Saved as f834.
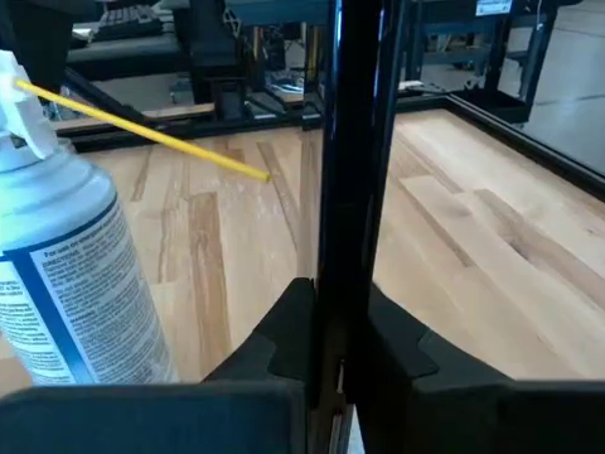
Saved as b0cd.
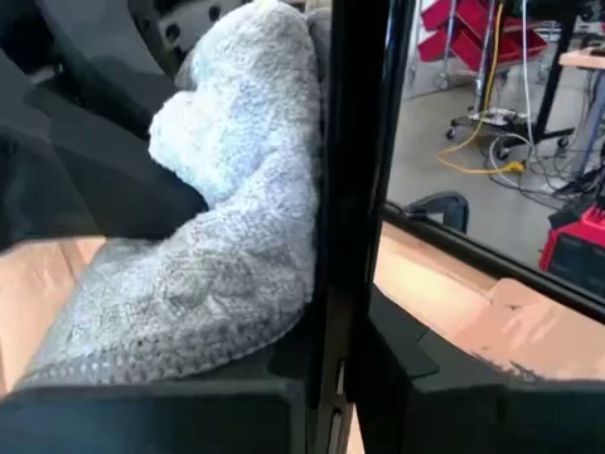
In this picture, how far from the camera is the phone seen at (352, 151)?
64 millimeters

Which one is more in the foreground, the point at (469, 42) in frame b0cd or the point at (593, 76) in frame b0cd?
The point at (593, 76) in frame b0cd

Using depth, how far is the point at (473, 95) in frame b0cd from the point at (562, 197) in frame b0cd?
1844 millimeters

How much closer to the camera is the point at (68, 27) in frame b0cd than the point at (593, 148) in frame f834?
2283 millimeters

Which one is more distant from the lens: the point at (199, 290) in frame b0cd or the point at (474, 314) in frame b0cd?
The point at (474, 314) in frame b0cd

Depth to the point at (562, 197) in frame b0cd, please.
2225 millimeters

